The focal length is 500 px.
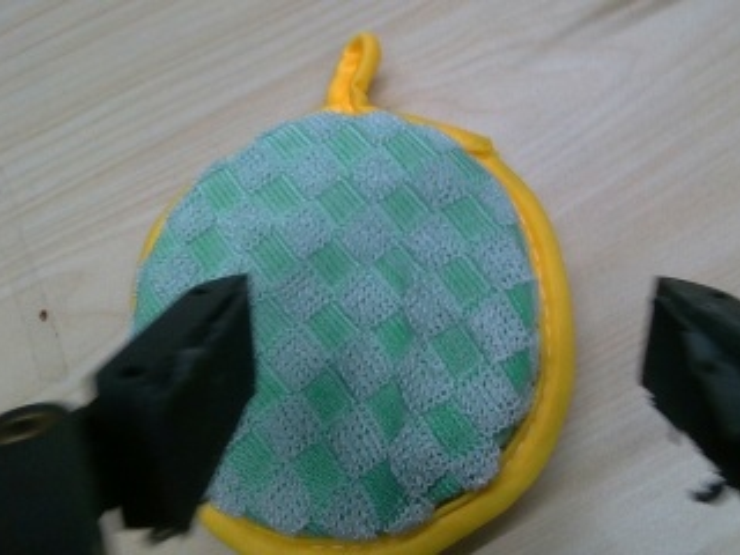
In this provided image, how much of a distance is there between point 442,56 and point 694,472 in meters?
0.146

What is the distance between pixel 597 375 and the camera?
0.133m

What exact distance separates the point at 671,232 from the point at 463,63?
86mm

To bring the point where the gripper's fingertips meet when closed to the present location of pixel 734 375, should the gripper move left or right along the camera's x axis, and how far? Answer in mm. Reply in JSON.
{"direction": "right", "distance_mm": 34}

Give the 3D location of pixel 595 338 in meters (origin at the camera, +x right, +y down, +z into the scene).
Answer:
(0.063, 0.017, 0.136)

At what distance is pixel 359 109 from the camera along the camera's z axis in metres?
0.150

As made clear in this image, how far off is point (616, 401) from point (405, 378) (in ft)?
0.206

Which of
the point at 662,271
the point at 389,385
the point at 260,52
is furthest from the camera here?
the point at 260,52

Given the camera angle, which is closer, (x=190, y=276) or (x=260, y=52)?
(x=190, y=276)

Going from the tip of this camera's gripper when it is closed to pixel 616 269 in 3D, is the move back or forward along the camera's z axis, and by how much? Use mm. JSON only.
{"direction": "forward", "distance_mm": 27}

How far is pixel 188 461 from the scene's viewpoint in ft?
0.226

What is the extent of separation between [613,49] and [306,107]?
4.08 inches

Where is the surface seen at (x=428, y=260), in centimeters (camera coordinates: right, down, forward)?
(1.4, -0.4, 11.6)

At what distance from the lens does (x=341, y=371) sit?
0.114 metres

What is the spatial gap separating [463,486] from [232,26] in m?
0.174

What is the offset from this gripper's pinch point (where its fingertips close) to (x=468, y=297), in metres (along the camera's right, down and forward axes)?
(0.005, -0.003, 0.000)

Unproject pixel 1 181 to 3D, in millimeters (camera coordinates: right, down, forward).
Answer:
(-131, -34, 187)

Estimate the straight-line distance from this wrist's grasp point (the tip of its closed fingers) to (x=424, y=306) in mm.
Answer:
5

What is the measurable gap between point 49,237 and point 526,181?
159 mm

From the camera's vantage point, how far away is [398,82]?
0.169 meters

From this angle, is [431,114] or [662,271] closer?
[662,271]

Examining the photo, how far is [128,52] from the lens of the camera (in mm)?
193

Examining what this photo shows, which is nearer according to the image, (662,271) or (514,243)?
(514,243)

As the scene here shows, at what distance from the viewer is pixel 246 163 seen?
13.1 centimetres

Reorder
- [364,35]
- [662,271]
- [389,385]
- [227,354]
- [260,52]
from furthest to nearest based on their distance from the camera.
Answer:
[260,52]
[364,35]
[662,271]
[389,385]
[227,354]

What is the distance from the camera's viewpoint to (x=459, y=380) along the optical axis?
10.9 cm

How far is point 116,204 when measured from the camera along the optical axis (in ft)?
0.576
